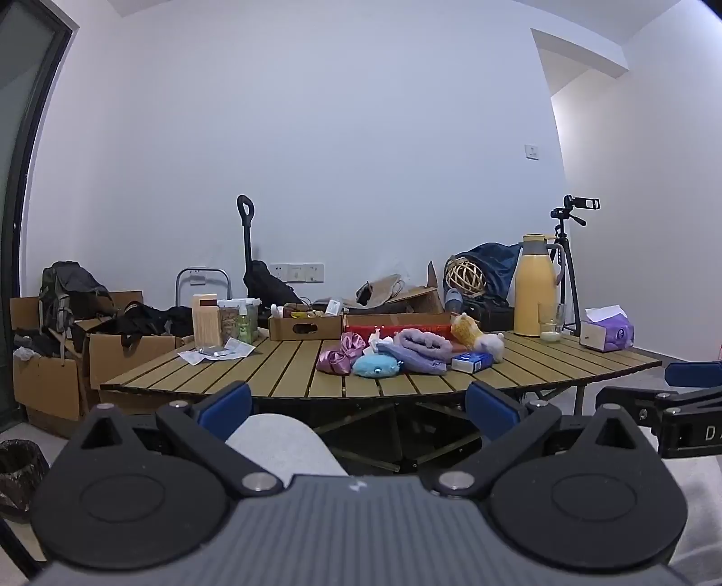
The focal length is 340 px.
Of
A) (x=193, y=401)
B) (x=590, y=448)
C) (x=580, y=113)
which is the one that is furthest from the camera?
(x=580, y=113)

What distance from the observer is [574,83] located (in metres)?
2.28

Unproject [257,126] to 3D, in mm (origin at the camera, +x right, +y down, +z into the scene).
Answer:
(-521, -889, 1499)

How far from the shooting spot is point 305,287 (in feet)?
5.17

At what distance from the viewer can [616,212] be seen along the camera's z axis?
2092 mm

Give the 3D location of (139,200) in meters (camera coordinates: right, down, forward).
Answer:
(-1.181, -0.539, 1.472)

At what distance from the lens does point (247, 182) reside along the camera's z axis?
4.988 feet

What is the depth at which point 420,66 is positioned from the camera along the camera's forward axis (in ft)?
5.00

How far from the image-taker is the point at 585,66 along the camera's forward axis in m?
1.97

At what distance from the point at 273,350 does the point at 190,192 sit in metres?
1.14

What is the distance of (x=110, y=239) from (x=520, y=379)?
77.46 inches

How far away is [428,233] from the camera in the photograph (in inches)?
62.46

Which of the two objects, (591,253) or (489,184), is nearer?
(489,184)

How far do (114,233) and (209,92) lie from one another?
3.070 feet

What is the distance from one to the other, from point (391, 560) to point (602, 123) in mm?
3340

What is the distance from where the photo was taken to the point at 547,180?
159.9cm

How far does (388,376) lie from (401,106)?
148.9cm

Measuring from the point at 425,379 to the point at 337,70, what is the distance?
5.482 ft

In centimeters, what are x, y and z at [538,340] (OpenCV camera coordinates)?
(51.4, 11.4, 87.1)

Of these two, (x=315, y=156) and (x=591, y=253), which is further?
(x=591, y=253)

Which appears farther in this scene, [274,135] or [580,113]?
[580,113]

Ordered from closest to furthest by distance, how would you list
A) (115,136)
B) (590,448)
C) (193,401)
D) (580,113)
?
(590,448) < (193,401) < (115,136) < (580,113)

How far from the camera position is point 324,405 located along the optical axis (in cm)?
50.5
